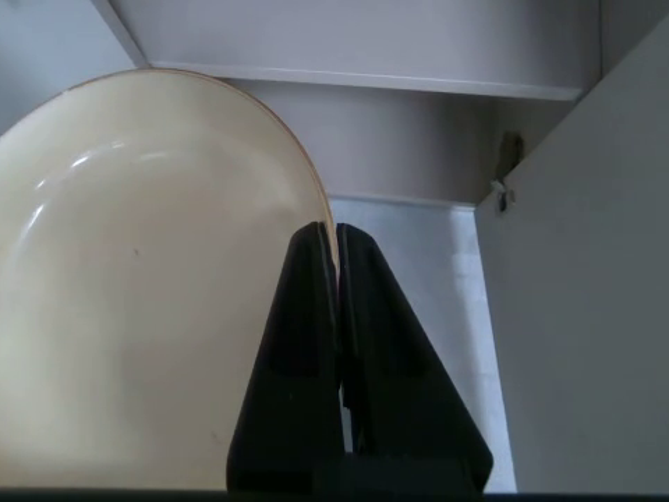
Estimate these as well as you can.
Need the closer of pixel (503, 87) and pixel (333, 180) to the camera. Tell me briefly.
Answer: Pixel (503, 87) sits closer.
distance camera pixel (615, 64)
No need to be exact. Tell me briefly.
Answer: It's 39 cm away.
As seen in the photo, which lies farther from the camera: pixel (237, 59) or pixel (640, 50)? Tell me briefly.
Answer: I think pixel (237, 59).
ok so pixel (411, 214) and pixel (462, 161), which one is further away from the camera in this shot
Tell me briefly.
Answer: The farther one is pixel (411, 214).
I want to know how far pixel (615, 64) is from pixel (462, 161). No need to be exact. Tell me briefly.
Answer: 33 cm
